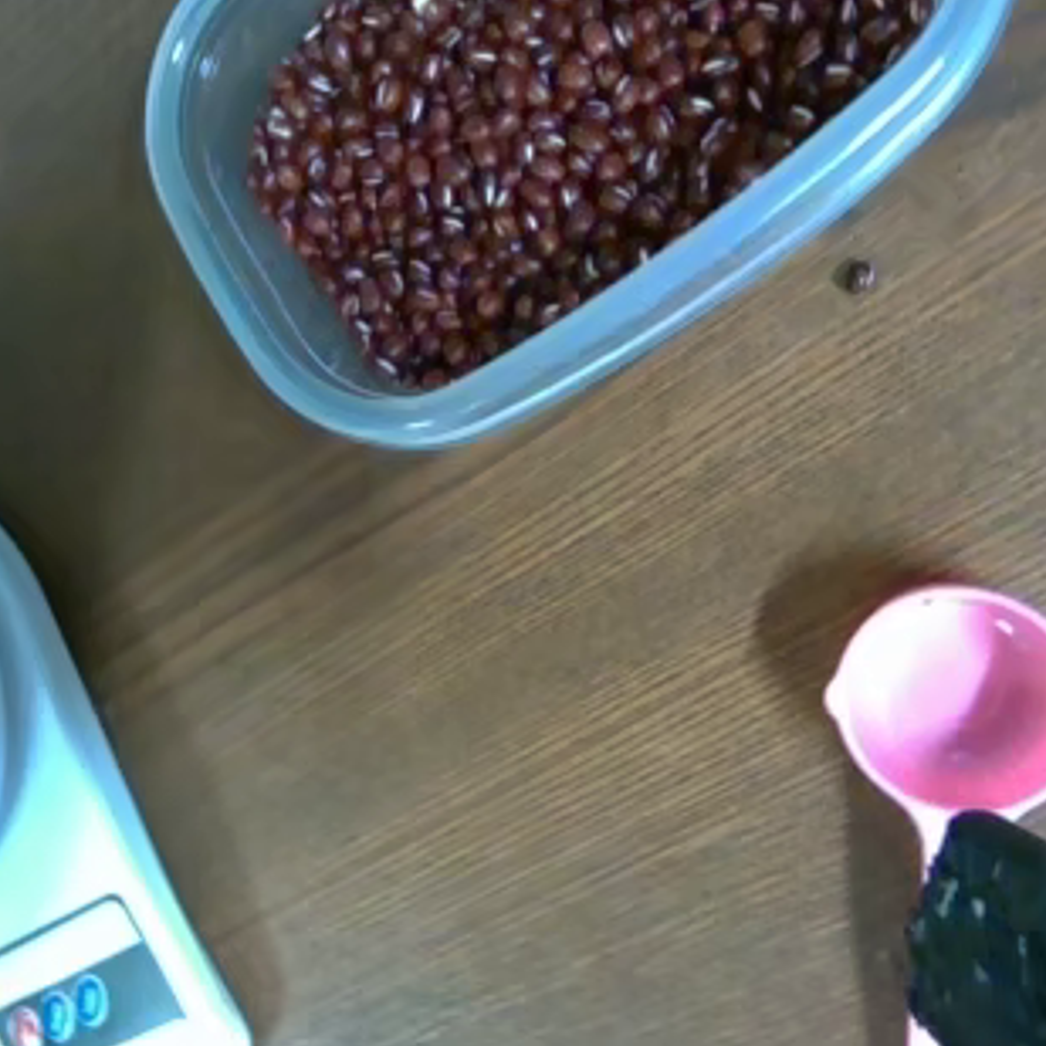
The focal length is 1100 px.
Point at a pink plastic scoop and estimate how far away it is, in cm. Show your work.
Pixel: (963, 695)
Opposite edges: (896, 601), (1033, 807)
Size in the image = sqrt((1033 - 896)^2 + (807 - 601)^2) = 247 px
Physical size ≈ 4.6 cm
Distance = focal length * physical size / size in the image = 1100 * 4.6 / 247 = 20.5 cm
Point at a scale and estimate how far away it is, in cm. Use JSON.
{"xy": [45, 969], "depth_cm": 31.3}
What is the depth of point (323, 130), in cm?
24.6
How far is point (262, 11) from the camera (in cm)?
23.6
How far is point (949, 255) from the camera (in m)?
0.24
